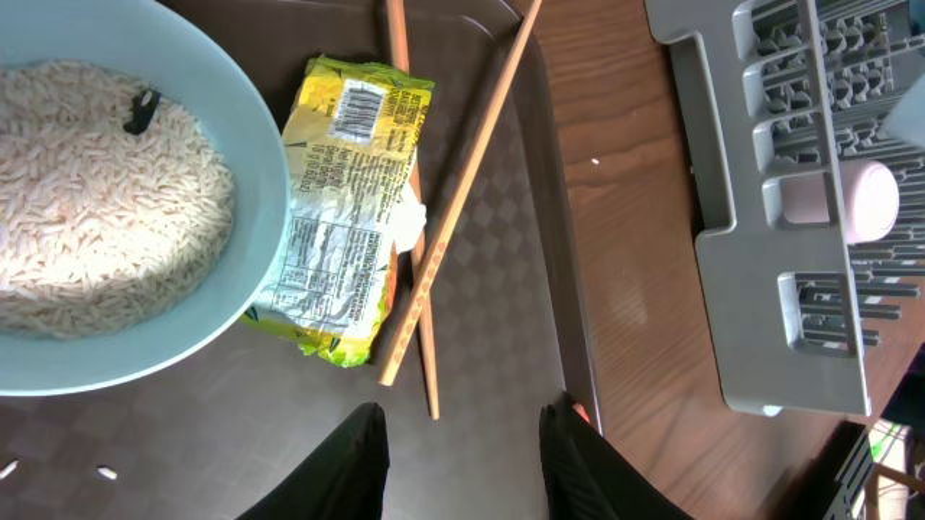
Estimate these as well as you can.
* **alignment offset from the gripper's centerline to the brown serving tray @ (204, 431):** 106 millimeters left / 74 millimeters down
* **remaining stroke from fingertips to the bowl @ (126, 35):** 100 millimeters
* **gripper aim correction toward the bowl:** 111 millimeters left / 71 millimeters up
* **the brown serving tray forward distance from tips along the approach axis:** 69 millimeters
